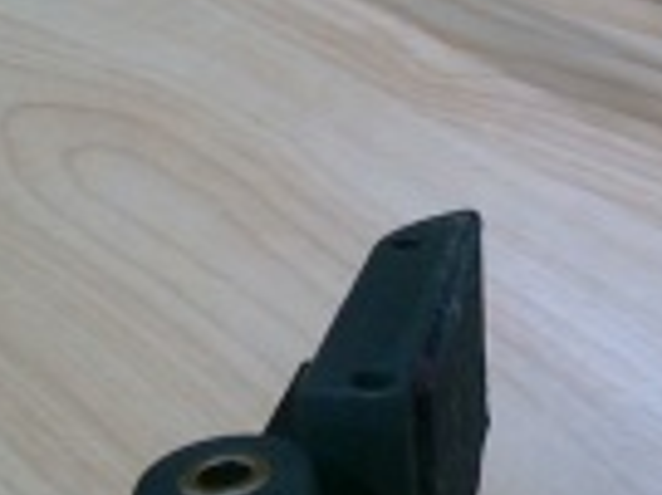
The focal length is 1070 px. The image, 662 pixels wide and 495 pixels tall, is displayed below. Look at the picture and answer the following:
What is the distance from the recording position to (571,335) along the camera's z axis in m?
0.164

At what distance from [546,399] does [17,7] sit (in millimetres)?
164

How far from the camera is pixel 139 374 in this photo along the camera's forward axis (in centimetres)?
18.3

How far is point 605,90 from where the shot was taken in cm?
19.7

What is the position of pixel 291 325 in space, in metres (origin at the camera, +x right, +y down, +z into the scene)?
(-0.005, 0.013, 0.181)

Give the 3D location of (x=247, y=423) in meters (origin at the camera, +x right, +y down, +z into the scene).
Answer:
(-0.012, 0.027, 0.170)

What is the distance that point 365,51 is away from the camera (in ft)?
0.729

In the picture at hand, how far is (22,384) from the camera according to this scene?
18.8 cm

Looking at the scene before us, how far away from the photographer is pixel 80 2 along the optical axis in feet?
0.846

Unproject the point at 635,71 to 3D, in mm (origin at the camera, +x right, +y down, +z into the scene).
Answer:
(58, -34, 199)

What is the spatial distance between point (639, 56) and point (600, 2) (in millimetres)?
20

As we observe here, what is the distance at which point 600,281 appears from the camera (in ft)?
0.555

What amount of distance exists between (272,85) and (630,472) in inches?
4.44

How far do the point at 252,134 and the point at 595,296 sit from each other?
0.258 ft

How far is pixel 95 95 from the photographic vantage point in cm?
23.4

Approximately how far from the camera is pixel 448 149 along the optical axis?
0.198 m
